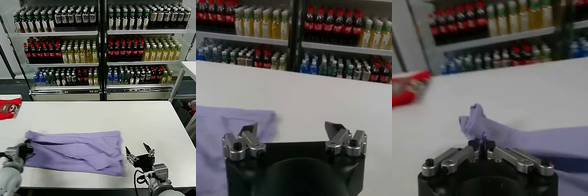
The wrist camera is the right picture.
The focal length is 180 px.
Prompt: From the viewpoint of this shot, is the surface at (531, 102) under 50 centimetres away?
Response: yes

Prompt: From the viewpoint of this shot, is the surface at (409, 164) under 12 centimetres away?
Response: no

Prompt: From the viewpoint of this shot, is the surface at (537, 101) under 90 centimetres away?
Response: yes

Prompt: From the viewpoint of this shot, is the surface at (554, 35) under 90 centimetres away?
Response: no

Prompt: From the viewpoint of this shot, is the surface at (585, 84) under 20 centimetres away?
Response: no

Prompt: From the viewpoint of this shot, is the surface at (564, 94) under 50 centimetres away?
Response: yes

